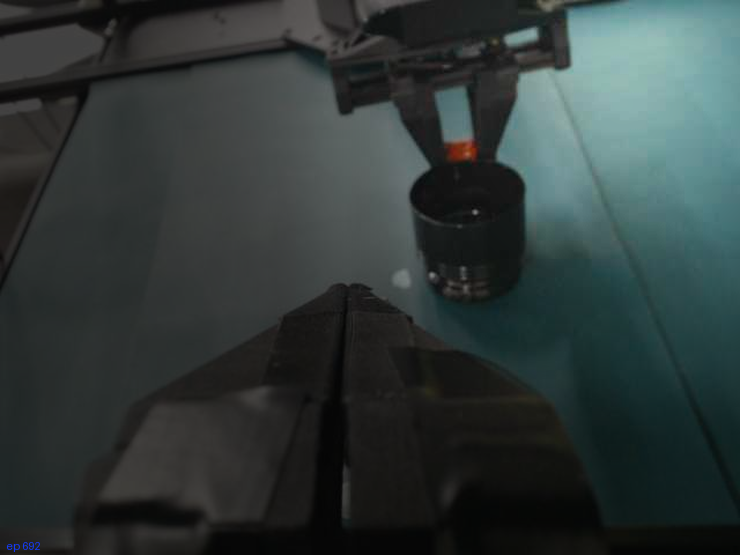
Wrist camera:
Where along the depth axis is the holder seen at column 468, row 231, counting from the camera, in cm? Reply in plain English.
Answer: As far as I can tell, the holder seen at column 468, row 231 is 42.1 cm from the camera.
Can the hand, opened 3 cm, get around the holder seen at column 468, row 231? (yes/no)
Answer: no
